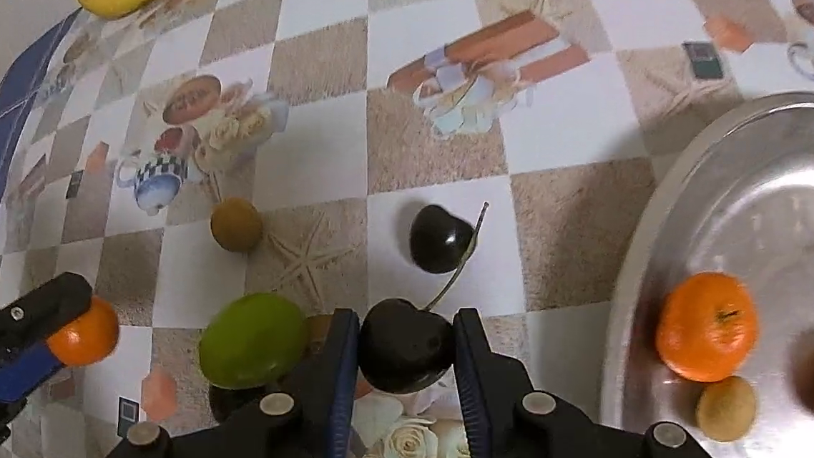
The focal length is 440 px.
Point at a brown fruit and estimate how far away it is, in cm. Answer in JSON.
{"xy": [237, 225], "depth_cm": 20.4}
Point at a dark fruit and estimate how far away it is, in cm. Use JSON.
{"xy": [404, 342], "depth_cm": 11.6}
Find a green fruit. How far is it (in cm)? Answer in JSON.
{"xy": [257, 335], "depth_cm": 15.8}
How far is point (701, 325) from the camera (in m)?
0.119
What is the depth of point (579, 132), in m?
0.191
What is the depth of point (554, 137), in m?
0.193
